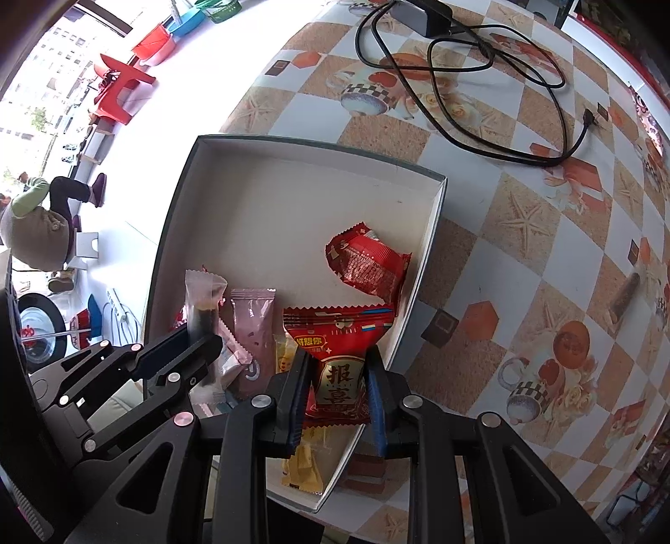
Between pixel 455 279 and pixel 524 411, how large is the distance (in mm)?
137

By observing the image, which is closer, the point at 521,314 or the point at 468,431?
the point at 468,431

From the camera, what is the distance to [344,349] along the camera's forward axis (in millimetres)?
101

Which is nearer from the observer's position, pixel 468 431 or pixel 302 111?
pixel 468 431

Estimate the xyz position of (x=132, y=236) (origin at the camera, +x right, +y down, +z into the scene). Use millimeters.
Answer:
(-262, -63, 248)

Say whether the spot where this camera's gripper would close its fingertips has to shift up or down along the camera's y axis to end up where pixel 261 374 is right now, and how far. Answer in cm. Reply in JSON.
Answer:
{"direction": "down", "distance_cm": 3.2}

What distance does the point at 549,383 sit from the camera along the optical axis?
0.16 metres

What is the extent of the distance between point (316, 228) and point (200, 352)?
119 millimetres

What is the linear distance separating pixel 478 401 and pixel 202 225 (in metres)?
0.28

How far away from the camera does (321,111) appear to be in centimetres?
19.0

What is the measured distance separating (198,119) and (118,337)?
1.005 ft

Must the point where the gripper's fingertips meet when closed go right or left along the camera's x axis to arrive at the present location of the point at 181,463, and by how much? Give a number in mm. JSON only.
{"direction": "left", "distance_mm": 42}

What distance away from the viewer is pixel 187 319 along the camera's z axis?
14.6 centimetres

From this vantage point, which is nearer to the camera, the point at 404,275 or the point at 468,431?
the point at 468,431

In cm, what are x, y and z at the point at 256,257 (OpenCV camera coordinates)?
(-6.6, -2.2, 20.0)

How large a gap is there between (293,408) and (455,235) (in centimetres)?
16.0

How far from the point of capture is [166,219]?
181 mm

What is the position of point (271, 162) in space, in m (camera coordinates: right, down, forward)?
(-0.056, -0.104, 0.196)

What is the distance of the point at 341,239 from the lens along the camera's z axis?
0.17 meters

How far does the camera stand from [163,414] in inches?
3.50

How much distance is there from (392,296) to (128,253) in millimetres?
320

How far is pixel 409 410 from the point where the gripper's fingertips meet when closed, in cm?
5.9

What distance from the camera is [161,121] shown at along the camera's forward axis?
24.1 cm

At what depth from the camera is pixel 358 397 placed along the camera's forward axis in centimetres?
10.9

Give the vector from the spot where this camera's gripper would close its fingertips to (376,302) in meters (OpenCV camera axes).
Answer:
(0.027, -0.024, 0.054)
